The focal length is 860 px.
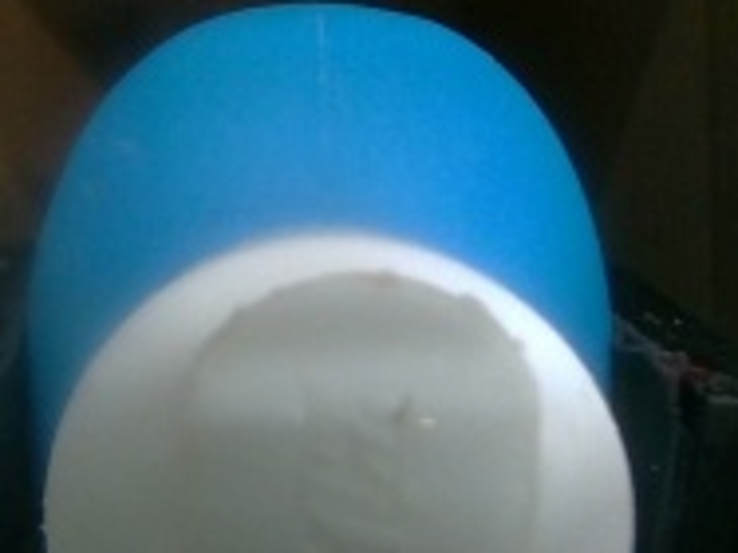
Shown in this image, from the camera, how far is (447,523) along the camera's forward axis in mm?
63

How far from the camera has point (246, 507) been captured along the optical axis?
61 mm

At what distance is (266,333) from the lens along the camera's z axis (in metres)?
0.06

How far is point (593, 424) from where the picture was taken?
6.5cm

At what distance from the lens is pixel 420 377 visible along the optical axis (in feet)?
0.20

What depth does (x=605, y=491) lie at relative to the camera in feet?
0.22

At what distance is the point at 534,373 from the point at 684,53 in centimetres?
4.7

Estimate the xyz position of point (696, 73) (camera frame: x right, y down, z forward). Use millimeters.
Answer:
(32, -20, 92)

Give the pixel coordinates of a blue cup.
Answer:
[317, 223]

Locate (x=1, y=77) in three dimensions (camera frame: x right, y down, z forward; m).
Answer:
(-0.045, -0.024, 0.098)

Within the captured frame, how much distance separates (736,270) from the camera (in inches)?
3.49

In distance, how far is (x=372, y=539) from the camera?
6.2 centimetres
